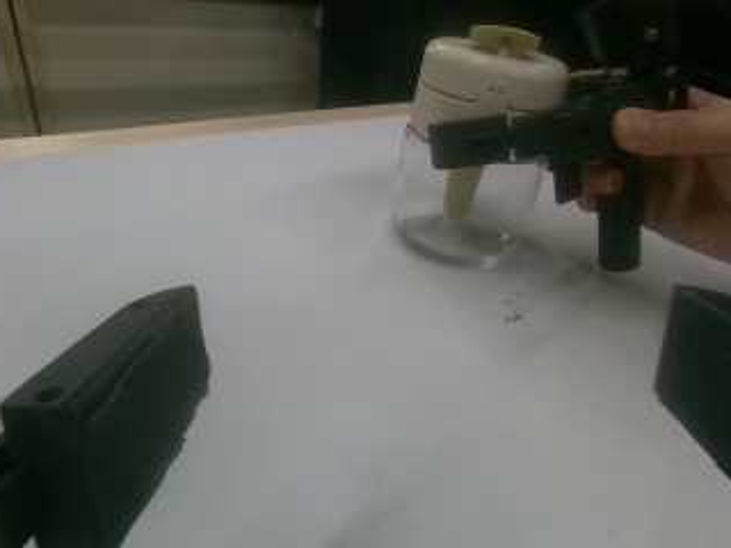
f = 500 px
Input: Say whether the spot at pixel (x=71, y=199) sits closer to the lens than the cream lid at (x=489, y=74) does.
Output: No
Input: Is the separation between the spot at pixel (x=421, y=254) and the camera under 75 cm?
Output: Yes
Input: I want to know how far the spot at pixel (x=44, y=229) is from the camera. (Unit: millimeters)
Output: Approximately 273 mm.
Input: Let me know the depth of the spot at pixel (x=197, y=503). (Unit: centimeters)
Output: I'd say 15.3 cm.
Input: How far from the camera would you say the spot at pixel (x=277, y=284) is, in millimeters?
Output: Maybe 257 mm.
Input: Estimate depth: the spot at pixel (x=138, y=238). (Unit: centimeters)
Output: The spot at pixel (x=138, y=238) sits about 27.7 cm away.
